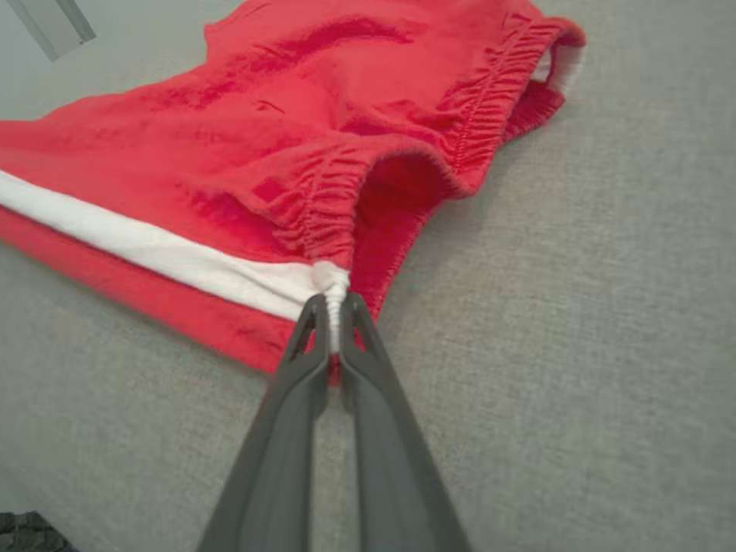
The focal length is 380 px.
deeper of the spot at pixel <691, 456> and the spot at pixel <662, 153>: The spot at pixel <662, 153>
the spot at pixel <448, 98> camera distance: 0.178 metres
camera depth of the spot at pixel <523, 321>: 0.142 metres
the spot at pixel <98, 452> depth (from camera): 0.144 metres
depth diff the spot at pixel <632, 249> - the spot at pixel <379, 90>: -0.041 metres
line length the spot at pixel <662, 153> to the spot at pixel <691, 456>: 0.122 metres
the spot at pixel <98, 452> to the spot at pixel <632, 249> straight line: 0.227 metres
